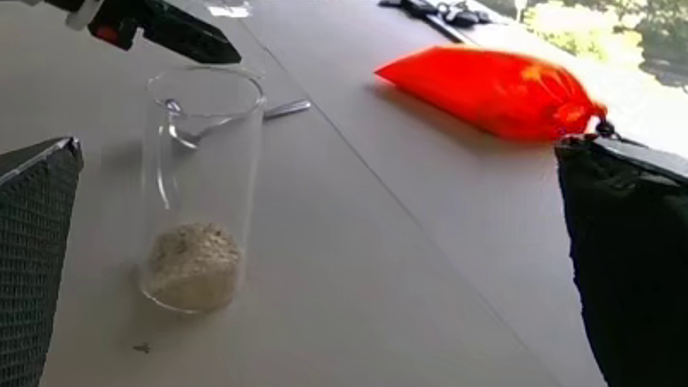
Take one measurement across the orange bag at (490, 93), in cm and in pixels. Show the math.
Real span ≈ 7.5 cm
Edges: (482, 127), (501, 52)
Span in pixels = sqrt((501 - 482)^2 + (127 - 52)^2) = 77 px
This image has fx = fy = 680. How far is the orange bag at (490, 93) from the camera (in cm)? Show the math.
Distance = focal length * real span / span in pixels = 680 * 7.5 / 77 = 66.2 cm
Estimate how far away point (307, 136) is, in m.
0.59
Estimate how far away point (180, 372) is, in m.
0.35
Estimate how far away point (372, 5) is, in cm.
92.5
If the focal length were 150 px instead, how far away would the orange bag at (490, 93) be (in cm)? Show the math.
Distance = focal length * real span / span in pixels = 150 * 7.5 / 77 = 14.6 cm
